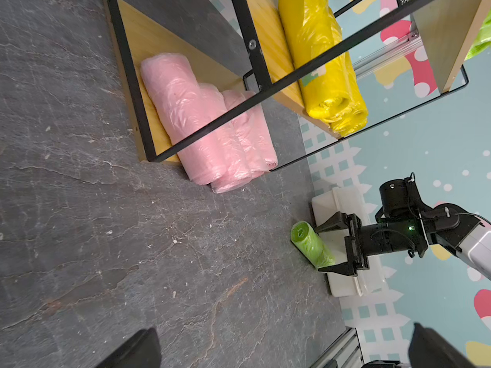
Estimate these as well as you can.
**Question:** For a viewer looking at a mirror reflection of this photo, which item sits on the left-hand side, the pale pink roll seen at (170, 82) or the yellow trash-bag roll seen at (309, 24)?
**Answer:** the yellow trash-bag roll

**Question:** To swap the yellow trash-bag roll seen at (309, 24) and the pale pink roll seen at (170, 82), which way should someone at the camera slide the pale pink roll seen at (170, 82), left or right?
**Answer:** right

